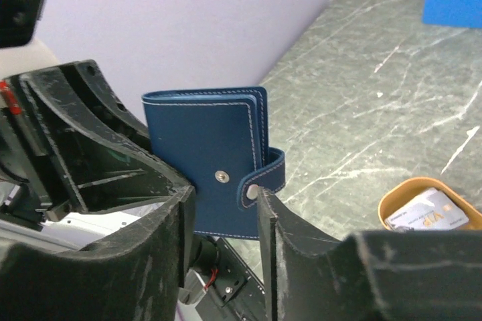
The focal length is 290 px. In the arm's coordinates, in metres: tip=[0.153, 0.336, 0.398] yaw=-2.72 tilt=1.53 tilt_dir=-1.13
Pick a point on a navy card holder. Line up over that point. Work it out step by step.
Navy card holder: pixel (207, 123)
Spot straight below the gripper: (373, 312)
Offset right in the image ≈ -0.006 m
Offset up in the image ≈ 0.044 m
Image right, in the arm's axes = (cos(yaw), sin(yaw)) = (cos(-2.72), sin(-2.72)) = (-0.912, -0.409)
Image up, in the arm's axes = (-sin(yaw), cos(yaw)) = (0.409, -0.912)
Move = offset right × image right + offset up × image up = -0.006 × (-0.912, -0.409) + 0.044 × (0.409, -0.912) = (0.023, -0.038) m
New position = tip + move = (0.153, 0.336) + (0.023, -0.038) = (0.176, 0.298) m
Length of the move = √(0.023² + (-0.038)²) = 0.044 m
Lined up to begin with (within 0.02 m)? 0.044 ≥ 0.02, so no
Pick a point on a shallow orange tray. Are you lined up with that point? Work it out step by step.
Shallow orange tray: pixel (404, 192)
Spot straight below the gripper: (373, 312)
Offset right in the image ≈ 0.093 m
Offset up in the image ≈ 0.153 m
Image right, in the arm's axes = (cos(yaw), sin(yaw)) = (cos(-2.72), sin(-2.72)) = (-0.912, -0.409)
Image up, in the arm's axes = (-sin(yaw), cos(yaw)) = (0.409, -0.912)
Move = offset right × image right + offset up × image up = 0.093 × (-0.912, -0.409) + 0.153 × (0.409, -0.912) = (-0.022, -0.178) m
New position = tip + move = (0.153, 0.336) + (-0.022, -0.178) = (0.131, 0.158) m
Length of the move = √((-0.022)² + (-0.178)²) = 0.179 m
Lined up (within 0.02 m)? 0.179 ≥ 0.02, so no
